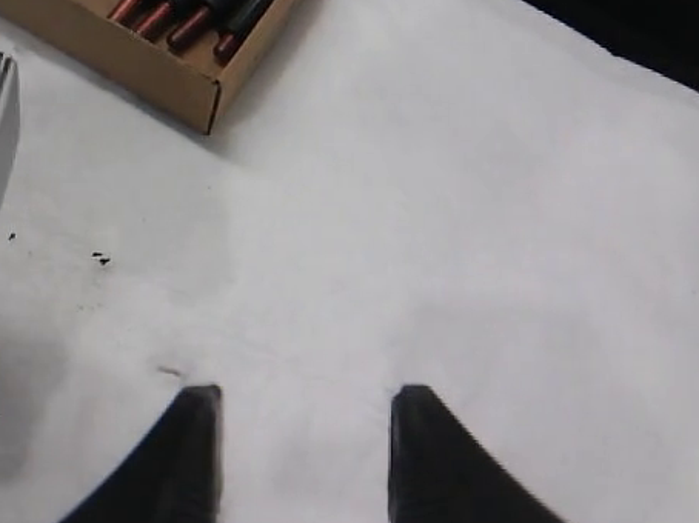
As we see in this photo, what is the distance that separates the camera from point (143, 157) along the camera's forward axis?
0.378 metres

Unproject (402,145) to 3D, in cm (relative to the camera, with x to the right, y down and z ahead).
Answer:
(3.0, -6.6, 42.9)

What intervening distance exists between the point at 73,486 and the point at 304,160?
196mm

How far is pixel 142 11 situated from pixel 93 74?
0.159ft

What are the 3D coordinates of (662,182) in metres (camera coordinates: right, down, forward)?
(0.193, -0.050, 0.480)

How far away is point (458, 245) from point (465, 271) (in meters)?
0.015

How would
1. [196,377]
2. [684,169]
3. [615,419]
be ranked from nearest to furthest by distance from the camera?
[196,377] < [615,419] < [684,169]

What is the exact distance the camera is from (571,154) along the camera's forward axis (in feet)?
1.524

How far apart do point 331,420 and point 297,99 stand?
0.575 feet

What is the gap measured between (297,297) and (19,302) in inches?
5.20

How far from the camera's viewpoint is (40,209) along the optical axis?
1.161 feet

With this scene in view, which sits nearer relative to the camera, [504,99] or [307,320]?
[307,320]

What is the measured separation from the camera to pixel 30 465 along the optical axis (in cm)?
32.3

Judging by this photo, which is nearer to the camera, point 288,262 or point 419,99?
point 288,262

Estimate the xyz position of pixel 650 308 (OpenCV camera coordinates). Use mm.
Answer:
(172, 26, 449)

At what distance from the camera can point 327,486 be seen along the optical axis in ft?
1.185

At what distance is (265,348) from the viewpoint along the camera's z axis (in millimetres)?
371

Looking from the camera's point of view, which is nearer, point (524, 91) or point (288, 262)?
point (288, 262)

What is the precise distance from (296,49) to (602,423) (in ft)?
0.868

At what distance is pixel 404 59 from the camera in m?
0.447

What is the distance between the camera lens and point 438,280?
411mm

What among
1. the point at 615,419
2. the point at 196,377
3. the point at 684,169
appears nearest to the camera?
the point at 196,377

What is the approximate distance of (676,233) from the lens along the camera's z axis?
47.1 centimetres
